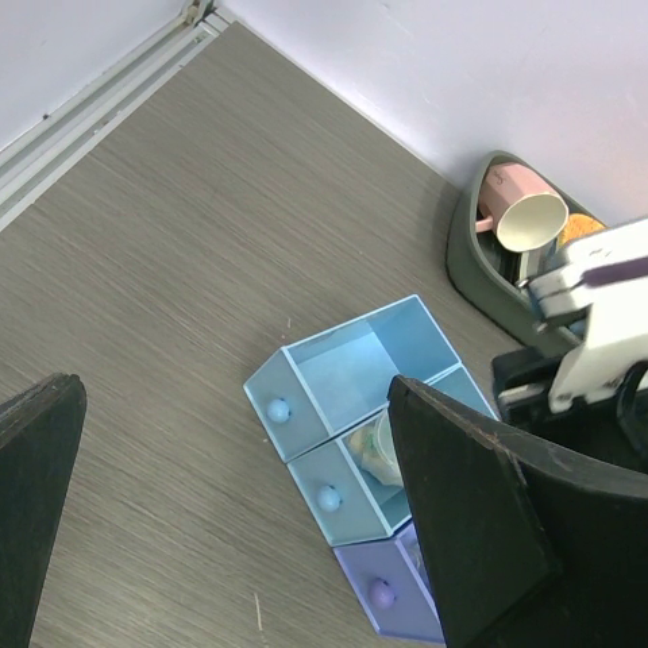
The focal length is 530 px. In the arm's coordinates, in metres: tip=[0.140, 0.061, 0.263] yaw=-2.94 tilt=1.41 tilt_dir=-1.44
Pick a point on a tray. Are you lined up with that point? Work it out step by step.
Tray: pixel (354, 358)
Spot straight below the gripper: (81, 527)
Error right in the image ≈ 0.230 m
Error up in the image ≈ 0.164 m
Image right, in the arm's axes = (cos(yaw), sin(yaw)) = (cos(-2.94), sin(-2.94)) = (-0.980, -0.200)
Image up, in the arm's axes = (-sin(yaw), cos(yaw)) = (0.200, -0.980)
Move = error right × image right + error up × image up = 0.230 × (-0.980, -0.200) + 0.164 × (0.200, -0.980) = (-0.193, -0.207) m
Target = tip + move = (0.140, 0.061) + (-0.193, -0.207) = (-0.053, -0.146) m
Distance to move = √((-0.193)² + (-0.207)²) = 0.283 m
Lined up (within 0.02 m)? 0.283 ≥ 0.02, so no
